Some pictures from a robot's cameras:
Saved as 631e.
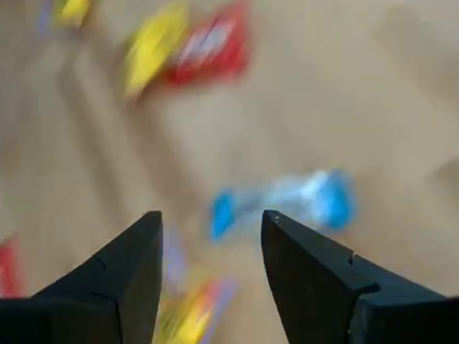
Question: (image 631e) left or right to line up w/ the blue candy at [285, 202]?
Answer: right

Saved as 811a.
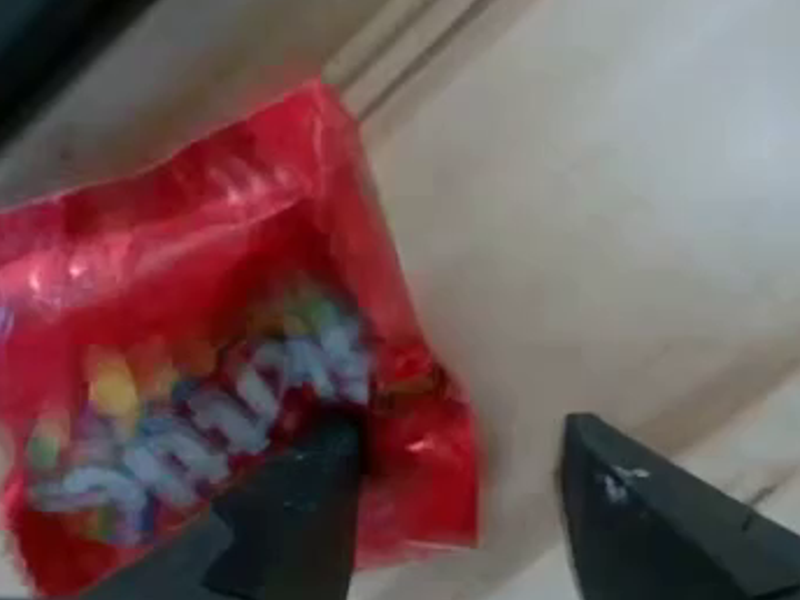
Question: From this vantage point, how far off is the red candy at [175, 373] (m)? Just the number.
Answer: 0.097

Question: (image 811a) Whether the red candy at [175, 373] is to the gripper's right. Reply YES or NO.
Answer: NO

